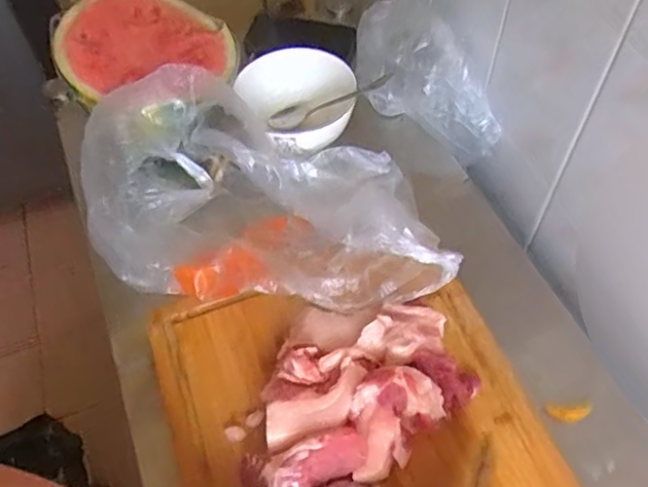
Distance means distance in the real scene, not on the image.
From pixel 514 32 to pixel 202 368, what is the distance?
455 mm

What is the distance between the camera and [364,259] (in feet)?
1.86

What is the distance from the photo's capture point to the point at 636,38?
0.47 m

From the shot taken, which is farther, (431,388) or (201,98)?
(201,98)

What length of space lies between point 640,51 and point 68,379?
1389 millimetres

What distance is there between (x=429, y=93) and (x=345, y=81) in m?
0.11

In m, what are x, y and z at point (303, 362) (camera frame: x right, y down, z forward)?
(-0.018, 0.100, 0.504)

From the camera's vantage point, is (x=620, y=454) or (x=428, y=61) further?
(x=428, y=61)

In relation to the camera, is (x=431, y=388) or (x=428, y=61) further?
(x=428, y=61)

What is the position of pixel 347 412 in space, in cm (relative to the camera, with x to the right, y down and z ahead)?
(1.9, 13.5, 48.2)

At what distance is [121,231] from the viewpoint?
562mm

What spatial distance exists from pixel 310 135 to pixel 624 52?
0.31 meters

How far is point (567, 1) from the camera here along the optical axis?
0.53 meters

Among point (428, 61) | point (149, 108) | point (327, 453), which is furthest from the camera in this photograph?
point (428, 61)

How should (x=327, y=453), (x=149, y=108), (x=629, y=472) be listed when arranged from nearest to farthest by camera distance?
(x=327, y=453), (x=629, y=472), (x=149, y=108)

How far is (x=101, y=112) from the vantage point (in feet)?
1.82

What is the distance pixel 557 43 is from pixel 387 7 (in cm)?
22.6

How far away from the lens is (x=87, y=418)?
1429mm

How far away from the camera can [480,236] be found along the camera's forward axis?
683 mm

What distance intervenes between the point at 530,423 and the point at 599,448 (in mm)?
68

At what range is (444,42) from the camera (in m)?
0.65

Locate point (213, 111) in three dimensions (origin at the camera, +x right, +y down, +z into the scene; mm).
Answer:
(-116, -139, 631)

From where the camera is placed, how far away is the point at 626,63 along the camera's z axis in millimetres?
491
